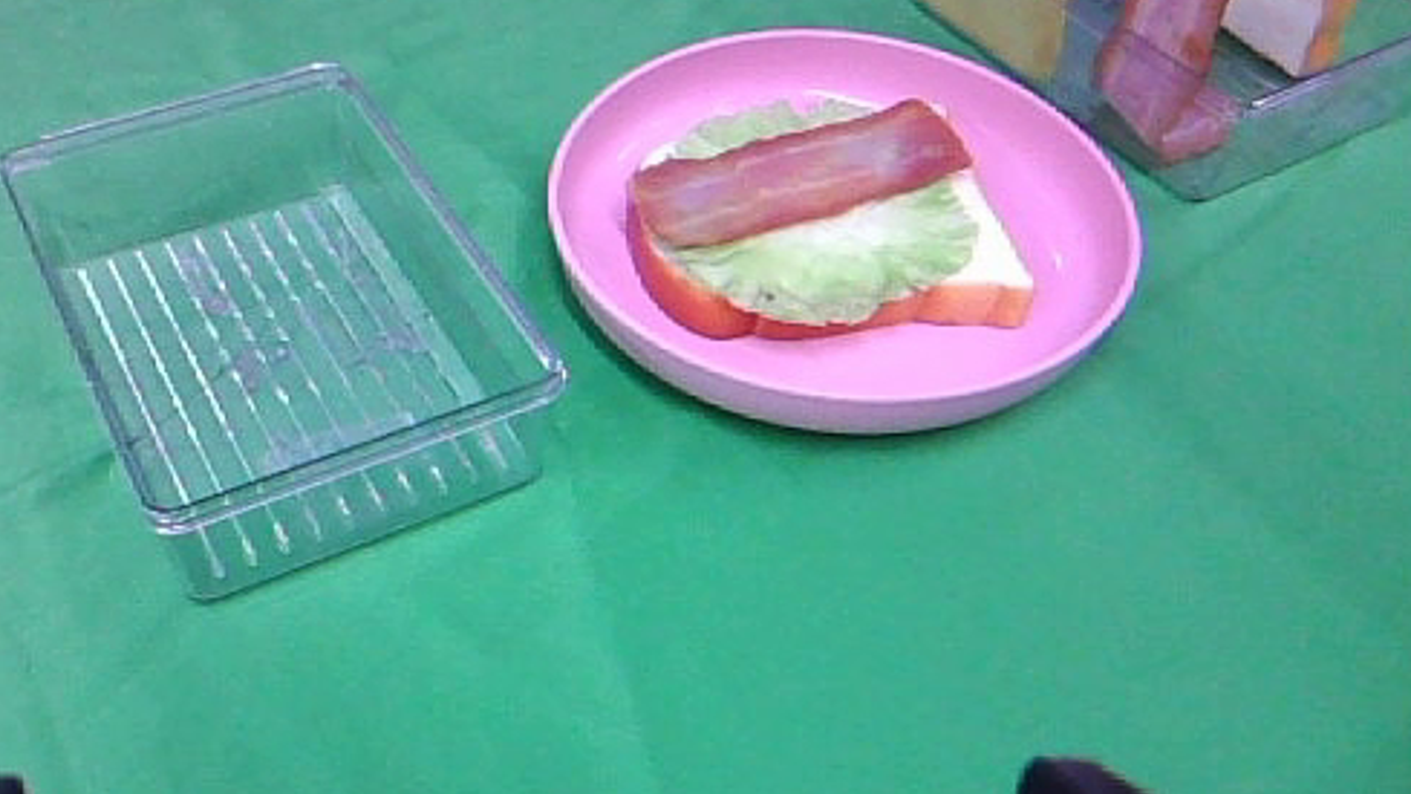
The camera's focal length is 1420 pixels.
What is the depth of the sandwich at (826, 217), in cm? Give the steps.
Physical span ≈ 13.3 cm
Opposite edges: (627, 231), (990, 207)
Span in pixels = √((990 - 627)² + (231 - 207)²) = 364 px
Depth = focal length · physical span / span in pixels = 1420 · 13.3 / 364 = 51.9 cm
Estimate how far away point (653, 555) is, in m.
0.452
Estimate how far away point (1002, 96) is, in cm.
56.1
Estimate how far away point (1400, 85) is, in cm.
57.8
